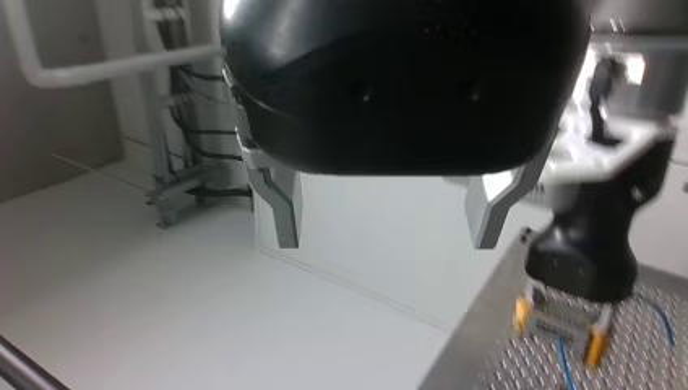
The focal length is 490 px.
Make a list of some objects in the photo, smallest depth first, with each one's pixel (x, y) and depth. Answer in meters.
textured metal plate: [640, 355]; 0.560 m
white metal tube frame: [21, 33]; 1.340 m
gray metal stand: [171, 182]; 1.975 m

